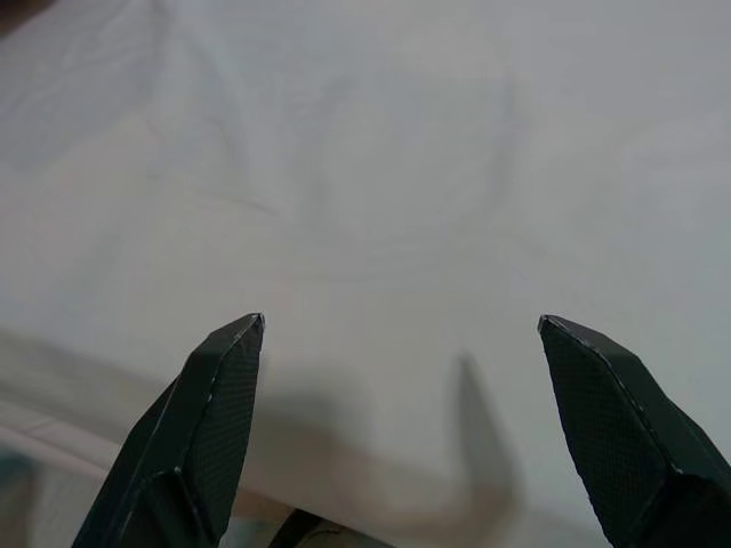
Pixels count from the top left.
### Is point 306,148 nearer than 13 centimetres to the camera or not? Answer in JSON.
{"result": false}

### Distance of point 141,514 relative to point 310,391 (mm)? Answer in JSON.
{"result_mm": 93}

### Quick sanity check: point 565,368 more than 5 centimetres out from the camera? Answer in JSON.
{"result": true}

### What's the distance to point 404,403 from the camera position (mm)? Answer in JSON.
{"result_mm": 150}

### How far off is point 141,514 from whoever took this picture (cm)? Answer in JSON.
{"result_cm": 6.1}

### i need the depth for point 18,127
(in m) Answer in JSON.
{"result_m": 0.233}

